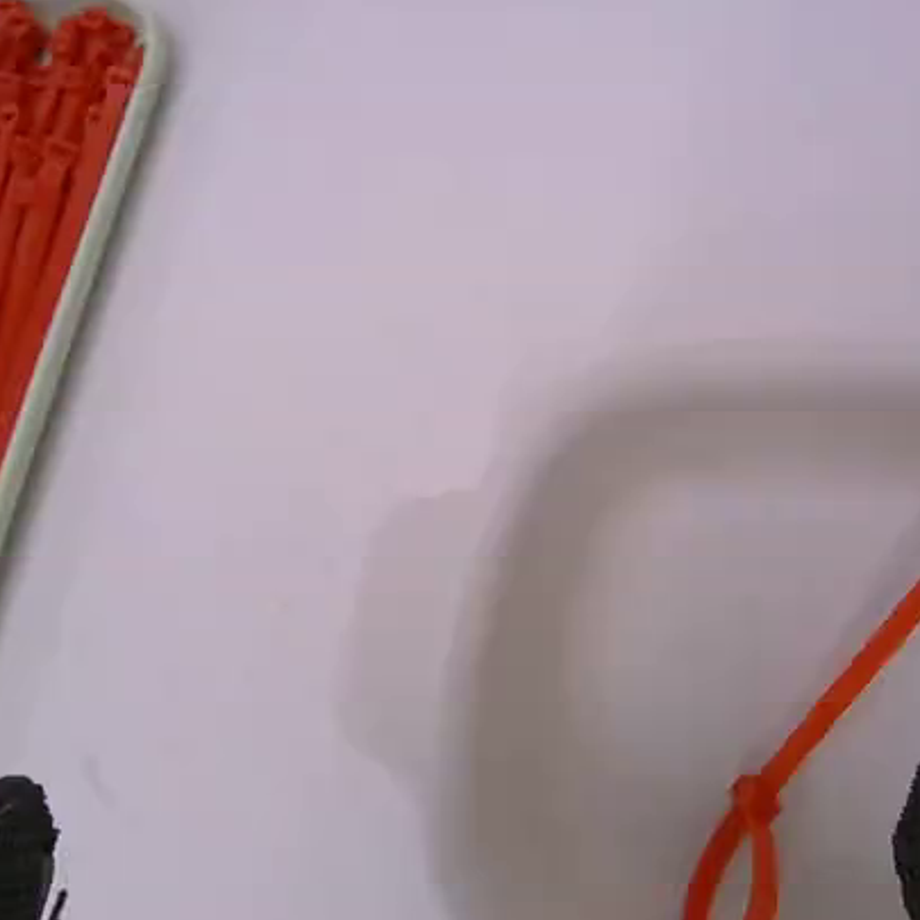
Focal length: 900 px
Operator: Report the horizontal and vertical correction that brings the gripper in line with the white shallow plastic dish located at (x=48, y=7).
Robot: left by 158 mm; up by 92 mm
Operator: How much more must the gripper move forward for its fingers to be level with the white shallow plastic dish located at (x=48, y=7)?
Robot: 300 mm
